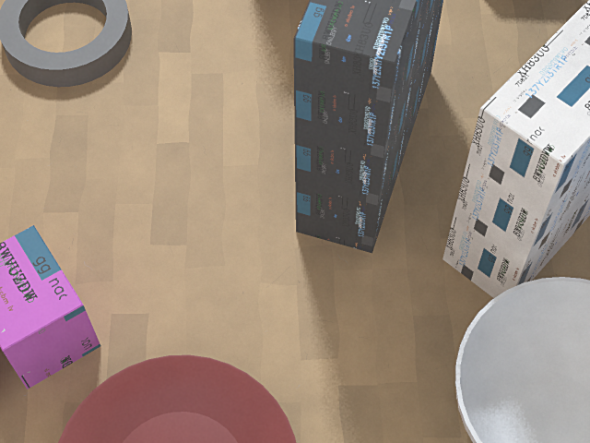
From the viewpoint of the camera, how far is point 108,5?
92.1 cm

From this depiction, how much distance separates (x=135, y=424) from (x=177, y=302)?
10.1cm

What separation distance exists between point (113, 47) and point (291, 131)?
169mm

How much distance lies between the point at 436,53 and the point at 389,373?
300mm

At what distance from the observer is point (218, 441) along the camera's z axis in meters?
0.75

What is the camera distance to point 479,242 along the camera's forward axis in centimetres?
76.2

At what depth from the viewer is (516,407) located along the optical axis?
76.0 cm

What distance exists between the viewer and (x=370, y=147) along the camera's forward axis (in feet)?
2.30

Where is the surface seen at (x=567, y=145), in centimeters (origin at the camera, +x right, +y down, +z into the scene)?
(16.3, -4.6, 63.3)

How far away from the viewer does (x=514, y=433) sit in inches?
29.53

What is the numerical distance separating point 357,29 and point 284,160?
0.25 m

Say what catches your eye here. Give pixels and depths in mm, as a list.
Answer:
- box [357, 110]: 670 mm

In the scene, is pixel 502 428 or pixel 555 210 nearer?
pixel 555 210

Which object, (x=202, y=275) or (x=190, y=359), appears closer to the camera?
(x=190, y=359)

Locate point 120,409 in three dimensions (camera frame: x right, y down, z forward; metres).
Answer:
(-0.124, 0.134, 0.753)

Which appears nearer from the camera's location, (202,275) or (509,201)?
(509,201)

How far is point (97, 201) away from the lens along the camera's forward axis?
33.52 inches

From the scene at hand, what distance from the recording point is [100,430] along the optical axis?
74.5cm
